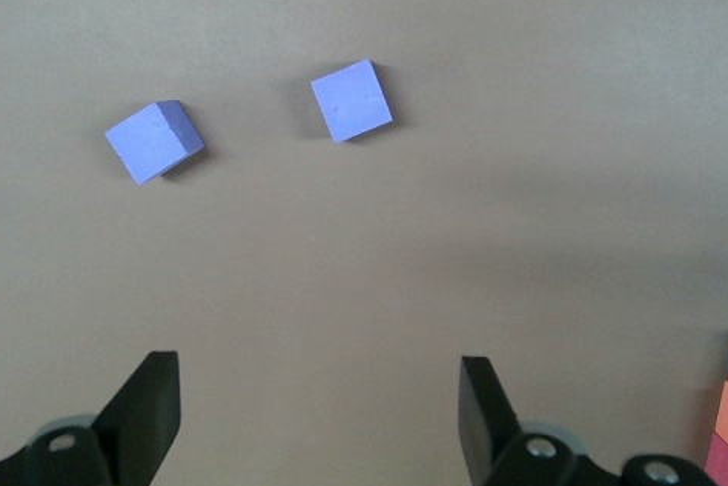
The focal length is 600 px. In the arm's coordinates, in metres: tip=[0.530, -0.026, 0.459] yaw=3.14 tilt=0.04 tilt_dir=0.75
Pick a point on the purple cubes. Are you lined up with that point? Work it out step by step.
Purple cubes: pixel (352, 100)
Going straight down, the gripper lands at: (358, 180)
Error right in the picture ~ -0.003 m
Error up in the picture ~ 0.083 m
Picture right, in the arm's axes = (cos(yaw), sin(yaw)) = (cos(3.14), sin(3.14)) = (-1.000, 0.002)
Picture up, in the arm's axes = (-sin(yaw), cos(yaw)) = (-0.002, -1.000)
Move = error right * picture right + error up * picture up = -0.003 * (-1.000, 0.002) + 0.083 * (-0.002, -1.000) = (0.003, -0.083) m
New position = tip + move = (0.530, -0.026) + (0.003, -0.083) = (0.533, -0.109) m
Length of the move = sqrt(0.003**2 + (-0.083)**2) = 0.083 m
Lined up (within 0.02 m)? 0.083 >= 0.02, so no
